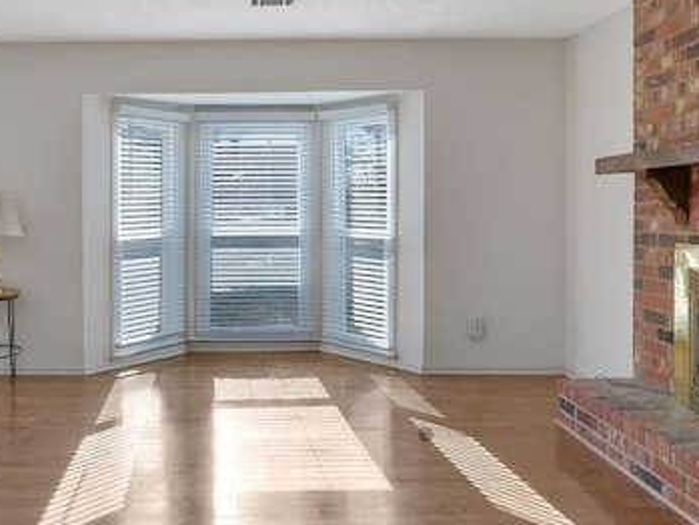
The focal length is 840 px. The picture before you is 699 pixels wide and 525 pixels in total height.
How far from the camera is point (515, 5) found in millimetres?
5023

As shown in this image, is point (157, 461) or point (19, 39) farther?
point (19, 39)

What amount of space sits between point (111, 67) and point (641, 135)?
11.5 ft

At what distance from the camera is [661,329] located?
4.53 meters

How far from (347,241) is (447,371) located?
1.27 m

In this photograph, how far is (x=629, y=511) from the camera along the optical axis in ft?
11.4

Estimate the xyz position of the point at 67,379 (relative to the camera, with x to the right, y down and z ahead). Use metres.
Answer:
(-1.96, 0.82, 5.74)

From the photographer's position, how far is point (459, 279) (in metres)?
6.10

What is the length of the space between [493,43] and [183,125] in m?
2.46

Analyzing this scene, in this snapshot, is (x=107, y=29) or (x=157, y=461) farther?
(x=107, y=29)

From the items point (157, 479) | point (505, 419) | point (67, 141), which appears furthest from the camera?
point (67, 141)

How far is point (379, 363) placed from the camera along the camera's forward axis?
21.0ft

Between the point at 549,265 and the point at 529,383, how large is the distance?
2.83ft

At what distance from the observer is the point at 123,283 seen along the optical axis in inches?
242

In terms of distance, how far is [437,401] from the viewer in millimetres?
5288

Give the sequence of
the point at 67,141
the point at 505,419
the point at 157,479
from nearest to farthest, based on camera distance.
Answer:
the point at 157,479, the point at 505,419, the point at 67,141

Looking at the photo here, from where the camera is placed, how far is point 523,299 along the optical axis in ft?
20.2

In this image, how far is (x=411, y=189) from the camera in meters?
6.15

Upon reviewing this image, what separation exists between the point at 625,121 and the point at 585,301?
1.30 metres

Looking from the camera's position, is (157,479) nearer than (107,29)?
Yes

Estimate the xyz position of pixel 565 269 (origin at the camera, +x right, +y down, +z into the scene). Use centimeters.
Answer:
(151, 4, 615)

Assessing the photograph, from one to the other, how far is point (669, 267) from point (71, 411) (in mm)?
3362

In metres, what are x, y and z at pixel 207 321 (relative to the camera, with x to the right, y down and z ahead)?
(-1.16, 0.48, 6.80)
